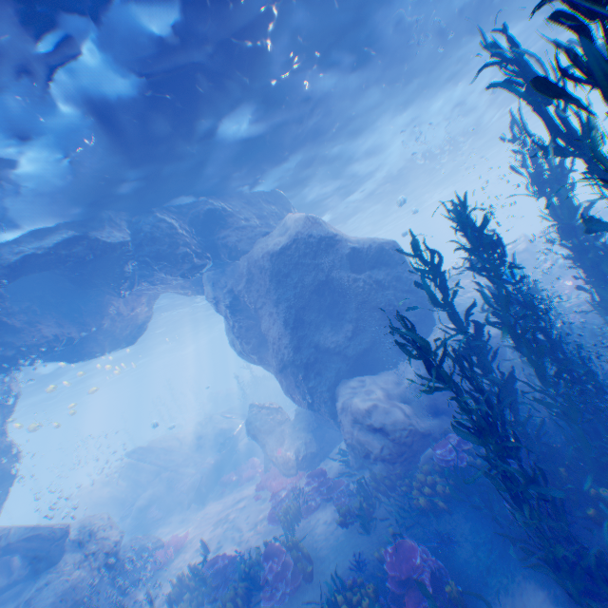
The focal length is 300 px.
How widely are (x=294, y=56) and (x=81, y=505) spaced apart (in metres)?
27.9

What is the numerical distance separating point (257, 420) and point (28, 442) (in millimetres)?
93049

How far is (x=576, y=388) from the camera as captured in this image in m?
5.92

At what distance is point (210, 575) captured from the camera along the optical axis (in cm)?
985

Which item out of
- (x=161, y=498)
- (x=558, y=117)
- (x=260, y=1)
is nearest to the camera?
(x=558, y=117)

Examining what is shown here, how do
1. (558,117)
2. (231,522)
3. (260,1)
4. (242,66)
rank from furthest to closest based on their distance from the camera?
(231,522) > (242,66) > (260,1) > (558,117)

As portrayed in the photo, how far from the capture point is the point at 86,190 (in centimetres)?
908

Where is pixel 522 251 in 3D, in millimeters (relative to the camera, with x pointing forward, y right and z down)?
(19344, 13934, -3355)

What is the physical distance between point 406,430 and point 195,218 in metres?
11.0

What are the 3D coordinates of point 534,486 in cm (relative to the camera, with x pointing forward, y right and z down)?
(486, 368, 292)

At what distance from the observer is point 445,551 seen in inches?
284

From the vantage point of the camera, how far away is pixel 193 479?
63.6 ft

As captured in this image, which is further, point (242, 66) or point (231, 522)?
point (231, 522)

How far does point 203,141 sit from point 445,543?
13.0 metres

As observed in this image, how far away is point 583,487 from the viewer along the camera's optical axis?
5723 mm

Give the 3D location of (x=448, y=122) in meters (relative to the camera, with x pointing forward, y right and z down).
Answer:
(19.69, 9.38, -11.78)

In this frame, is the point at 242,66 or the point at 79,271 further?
the point at 79,271

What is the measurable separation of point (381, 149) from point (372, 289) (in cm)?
1106

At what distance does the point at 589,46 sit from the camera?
81.8 inches

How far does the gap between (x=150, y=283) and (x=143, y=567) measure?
39.6 feet

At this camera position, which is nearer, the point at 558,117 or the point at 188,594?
the point at 558,117

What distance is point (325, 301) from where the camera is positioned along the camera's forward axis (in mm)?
12492

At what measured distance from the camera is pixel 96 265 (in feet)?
34.8
